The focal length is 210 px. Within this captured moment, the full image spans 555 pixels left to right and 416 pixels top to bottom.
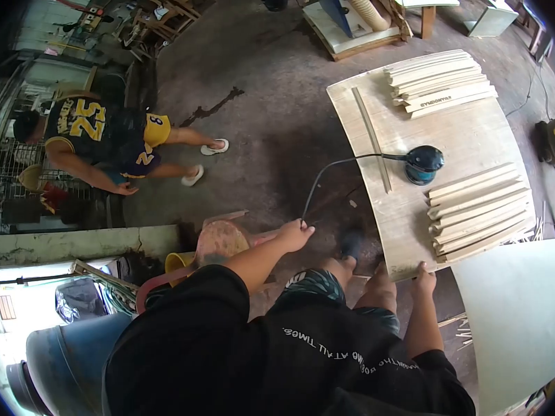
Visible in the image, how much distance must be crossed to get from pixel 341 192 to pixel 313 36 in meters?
1.267

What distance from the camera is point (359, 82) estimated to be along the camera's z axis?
656 millimetres

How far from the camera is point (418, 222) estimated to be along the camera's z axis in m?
0.570

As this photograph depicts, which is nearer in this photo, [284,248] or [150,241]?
[284,248]

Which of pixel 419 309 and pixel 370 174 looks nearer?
pixel 419 309

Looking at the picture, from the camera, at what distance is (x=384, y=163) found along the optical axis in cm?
61.9

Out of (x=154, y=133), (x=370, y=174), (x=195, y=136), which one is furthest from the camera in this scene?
(x=195, y=136)

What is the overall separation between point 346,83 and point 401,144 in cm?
30.9

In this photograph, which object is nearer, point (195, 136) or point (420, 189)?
point (420, 189)

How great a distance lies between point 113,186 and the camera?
37.68 inches

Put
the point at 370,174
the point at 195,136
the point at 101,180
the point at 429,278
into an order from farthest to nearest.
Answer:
the point at 195,136 → the point at 101,180 → the point at 370,174 → the point at 429,278

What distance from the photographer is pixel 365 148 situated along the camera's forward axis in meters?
0.659

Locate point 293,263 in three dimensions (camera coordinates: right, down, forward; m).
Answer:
(0.102, 0.366, 1.367)

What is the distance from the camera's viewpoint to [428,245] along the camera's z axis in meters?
0.547

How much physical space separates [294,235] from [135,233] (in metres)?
1.451

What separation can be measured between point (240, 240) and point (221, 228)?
0.475 ft

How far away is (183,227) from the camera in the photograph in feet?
6.166

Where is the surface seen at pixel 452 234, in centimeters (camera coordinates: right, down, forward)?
(52.2, 7.2, 47.5)

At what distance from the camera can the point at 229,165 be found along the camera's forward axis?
63.99 inches

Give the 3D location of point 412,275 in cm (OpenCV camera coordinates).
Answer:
(45.4, 22.1, 58.9)

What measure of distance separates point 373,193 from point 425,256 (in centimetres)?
27.6

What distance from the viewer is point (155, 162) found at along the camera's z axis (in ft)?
4.118

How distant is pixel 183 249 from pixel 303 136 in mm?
1318
